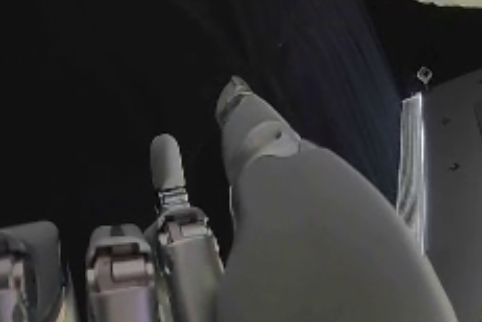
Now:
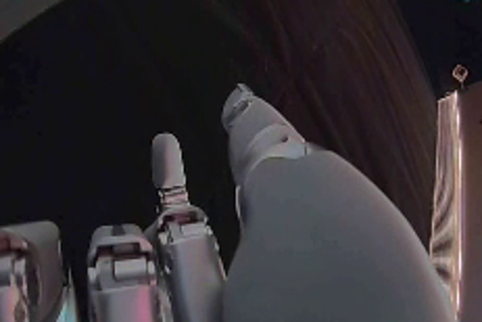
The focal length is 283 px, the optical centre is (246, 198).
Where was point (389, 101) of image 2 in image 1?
[352, 99]
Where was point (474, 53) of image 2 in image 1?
[439, 55]
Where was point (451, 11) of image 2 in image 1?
[417, 13]
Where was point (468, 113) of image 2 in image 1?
[431, 114]
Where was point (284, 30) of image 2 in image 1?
[247, 25]
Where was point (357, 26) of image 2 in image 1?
[323, 24]
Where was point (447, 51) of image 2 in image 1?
[412, 52]
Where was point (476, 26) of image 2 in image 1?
[441, 28]
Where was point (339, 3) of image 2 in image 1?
[304, 0]
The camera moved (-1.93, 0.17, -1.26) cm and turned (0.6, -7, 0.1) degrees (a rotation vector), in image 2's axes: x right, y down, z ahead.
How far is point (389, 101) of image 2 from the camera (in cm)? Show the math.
Match in image 1: (352, 99)
Lens distortion: too large to triangulate
Depth by eye ~ 152.6 cm
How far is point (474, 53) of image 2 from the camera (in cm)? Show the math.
Match in image 1: (439, 55)
Lens distortion: too large to triangulate
Depth by eye ~ 238.2 cm
